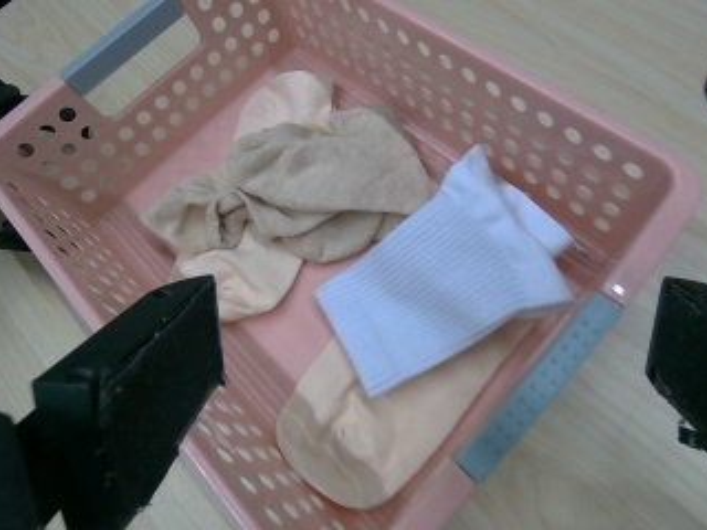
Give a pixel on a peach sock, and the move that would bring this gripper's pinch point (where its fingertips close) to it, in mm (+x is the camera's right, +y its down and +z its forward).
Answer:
(376, 431), offset (-6, 76, 127)

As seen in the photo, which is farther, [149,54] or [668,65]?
[149,54]

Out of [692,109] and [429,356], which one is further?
[692,109]

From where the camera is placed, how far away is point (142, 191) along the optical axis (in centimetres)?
34.0

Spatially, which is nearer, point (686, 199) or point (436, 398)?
point (686, 199)

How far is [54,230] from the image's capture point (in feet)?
0.856

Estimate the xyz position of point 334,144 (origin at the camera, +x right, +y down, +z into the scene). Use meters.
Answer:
(-0.010, -0.070, 0.279)

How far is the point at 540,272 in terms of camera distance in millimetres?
211

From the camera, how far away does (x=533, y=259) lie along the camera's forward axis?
0.698 ft

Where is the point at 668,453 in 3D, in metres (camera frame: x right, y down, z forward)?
(0.147, 0.088, 0.211)

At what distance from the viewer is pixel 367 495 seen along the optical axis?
0.740 ft

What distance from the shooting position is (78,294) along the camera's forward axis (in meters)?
0.216

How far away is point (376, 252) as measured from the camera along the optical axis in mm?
254

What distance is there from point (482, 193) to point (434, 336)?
7.5 cm

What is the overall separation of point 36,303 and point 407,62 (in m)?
0.279

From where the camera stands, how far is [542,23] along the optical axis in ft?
1.061

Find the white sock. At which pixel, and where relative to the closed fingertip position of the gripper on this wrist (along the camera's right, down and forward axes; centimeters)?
(451, 270), offset (3.1, -0.4, 12.2)

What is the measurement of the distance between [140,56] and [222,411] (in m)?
0.313

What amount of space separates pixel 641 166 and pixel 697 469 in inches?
5.53
